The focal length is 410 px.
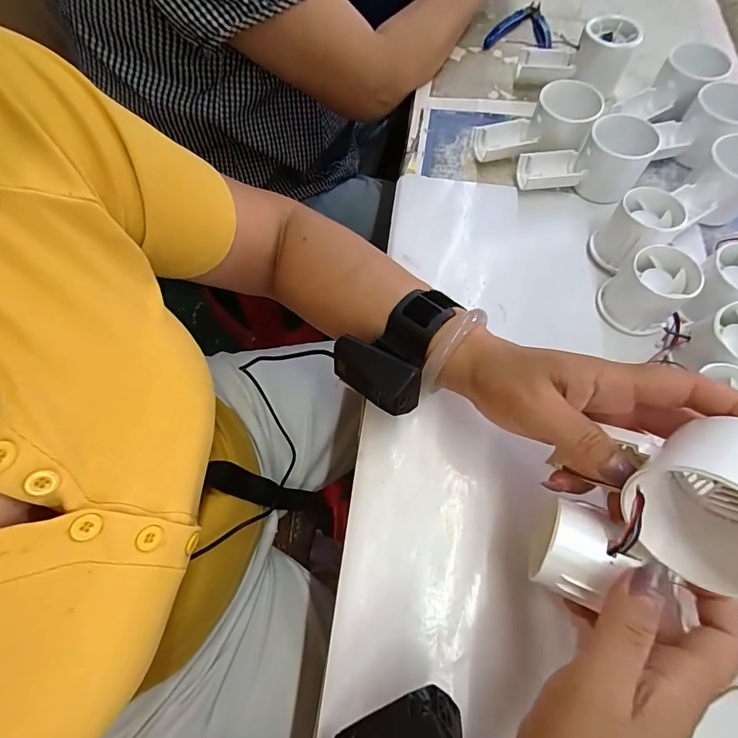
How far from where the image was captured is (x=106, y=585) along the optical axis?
0.198 meters

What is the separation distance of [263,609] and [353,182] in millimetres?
607

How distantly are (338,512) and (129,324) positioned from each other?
736mm

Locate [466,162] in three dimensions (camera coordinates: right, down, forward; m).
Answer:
(0.103, -0.216, 0.430)

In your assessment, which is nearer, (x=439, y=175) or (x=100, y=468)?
(x=100, y=468)

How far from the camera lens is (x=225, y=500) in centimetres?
35.9

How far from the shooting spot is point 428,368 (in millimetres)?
282

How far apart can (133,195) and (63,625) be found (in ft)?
0.701

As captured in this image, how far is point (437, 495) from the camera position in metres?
0.299

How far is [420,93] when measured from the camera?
0.472 meters

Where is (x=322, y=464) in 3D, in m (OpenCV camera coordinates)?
(-0.059, 0.121, 0.519)

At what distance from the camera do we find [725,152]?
36.2 cm

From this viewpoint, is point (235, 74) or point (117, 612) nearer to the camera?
point (117, 612)

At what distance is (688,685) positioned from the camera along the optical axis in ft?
0.584

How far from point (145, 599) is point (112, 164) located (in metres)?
0.225

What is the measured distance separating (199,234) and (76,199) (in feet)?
0.269

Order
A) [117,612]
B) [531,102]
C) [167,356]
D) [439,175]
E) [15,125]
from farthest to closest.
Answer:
[531,102]
[439,175]
[167,356]
[117,612]
[15,125]

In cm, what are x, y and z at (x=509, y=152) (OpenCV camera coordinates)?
(13.9, -21.4, 40.5)

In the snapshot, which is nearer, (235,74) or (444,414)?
(444,414)

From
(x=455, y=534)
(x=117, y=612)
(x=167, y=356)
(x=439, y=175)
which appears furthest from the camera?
(x=439, y=175)

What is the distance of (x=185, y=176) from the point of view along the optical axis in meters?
0.253

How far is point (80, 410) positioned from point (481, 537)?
0.847 ft

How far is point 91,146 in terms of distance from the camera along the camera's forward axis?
0.659 feet
